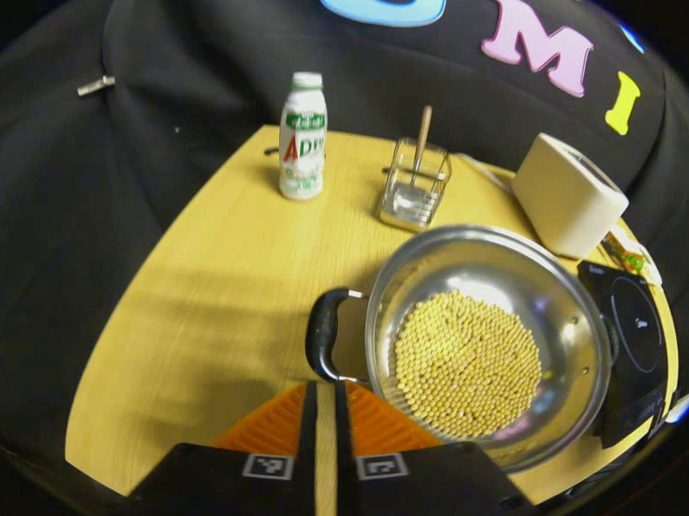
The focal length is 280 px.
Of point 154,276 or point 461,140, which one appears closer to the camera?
point 154,276

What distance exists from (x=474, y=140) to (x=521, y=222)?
1.128 ft

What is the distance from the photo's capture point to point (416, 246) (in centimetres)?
25.3

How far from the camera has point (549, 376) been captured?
0.729 ft

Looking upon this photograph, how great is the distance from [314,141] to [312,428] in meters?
0.33

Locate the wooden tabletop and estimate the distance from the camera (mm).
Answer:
[204, 287], 260 mm

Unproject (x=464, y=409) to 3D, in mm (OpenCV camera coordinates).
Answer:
(110, 155, 201)

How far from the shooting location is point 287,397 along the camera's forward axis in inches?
4.60

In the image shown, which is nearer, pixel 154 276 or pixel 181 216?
pixel 154 276

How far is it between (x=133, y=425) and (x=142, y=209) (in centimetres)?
64.7

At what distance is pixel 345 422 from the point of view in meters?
0.10

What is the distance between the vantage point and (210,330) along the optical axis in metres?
0.23

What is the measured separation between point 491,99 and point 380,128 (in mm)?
322

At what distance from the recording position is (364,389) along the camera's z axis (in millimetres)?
129

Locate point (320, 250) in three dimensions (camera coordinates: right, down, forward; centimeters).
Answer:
(-2.8, -1.0, 32.2)

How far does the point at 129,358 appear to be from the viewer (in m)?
0.19

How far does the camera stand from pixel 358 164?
482 mm

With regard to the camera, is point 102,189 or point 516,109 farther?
point 516,109
